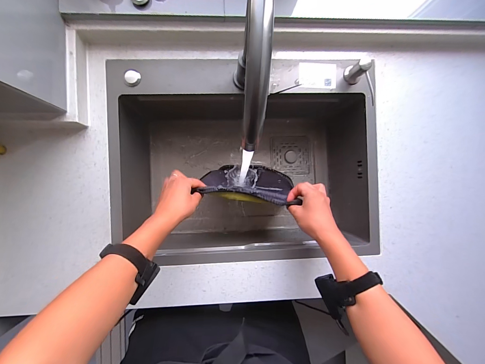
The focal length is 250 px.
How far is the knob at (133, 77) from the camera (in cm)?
52.8
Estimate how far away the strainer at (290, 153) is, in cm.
78.0
